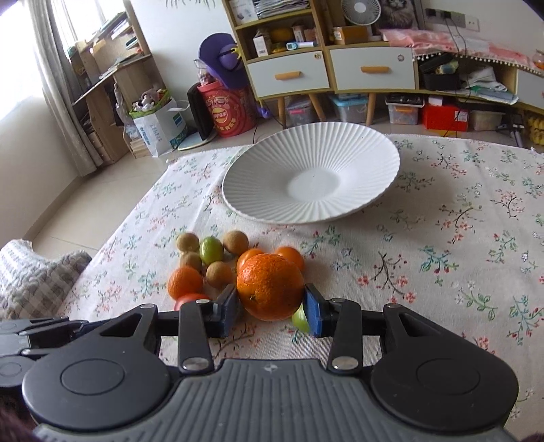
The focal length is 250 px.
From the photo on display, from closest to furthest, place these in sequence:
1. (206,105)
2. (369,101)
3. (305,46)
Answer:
(305,46) < (369,101) < (206,105)

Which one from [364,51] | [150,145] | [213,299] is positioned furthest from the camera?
[150,145]

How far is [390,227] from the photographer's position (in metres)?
0.233

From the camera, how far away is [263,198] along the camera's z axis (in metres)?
0.285

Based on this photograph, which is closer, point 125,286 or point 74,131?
point 125,286

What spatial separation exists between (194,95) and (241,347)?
133.9 centimetres

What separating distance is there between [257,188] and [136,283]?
7.55 inches

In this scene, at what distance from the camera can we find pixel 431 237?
21.0 centimetres

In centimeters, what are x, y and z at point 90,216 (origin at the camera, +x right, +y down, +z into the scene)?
(-109.7, -9.2, 126.6)

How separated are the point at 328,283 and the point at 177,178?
13.88 inches

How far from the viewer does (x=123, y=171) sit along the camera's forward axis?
1.594 m

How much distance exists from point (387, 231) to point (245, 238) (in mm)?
144

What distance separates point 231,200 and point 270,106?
1.104 m

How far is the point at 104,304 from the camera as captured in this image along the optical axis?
0.268 m

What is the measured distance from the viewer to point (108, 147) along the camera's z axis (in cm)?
174.4

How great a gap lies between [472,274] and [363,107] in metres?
1.084

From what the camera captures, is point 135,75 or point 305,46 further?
point 135,75

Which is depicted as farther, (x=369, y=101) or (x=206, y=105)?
(x=206, y=105)

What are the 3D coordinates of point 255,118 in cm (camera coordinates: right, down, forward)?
(-8.5, -64.7, 135.9)

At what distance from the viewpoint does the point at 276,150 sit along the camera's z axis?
343 mm

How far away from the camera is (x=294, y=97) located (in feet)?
3.701

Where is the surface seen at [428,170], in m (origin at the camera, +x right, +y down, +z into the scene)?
(0.207, -0.079, 0.277)

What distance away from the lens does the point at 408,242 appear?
21.3 centimetres
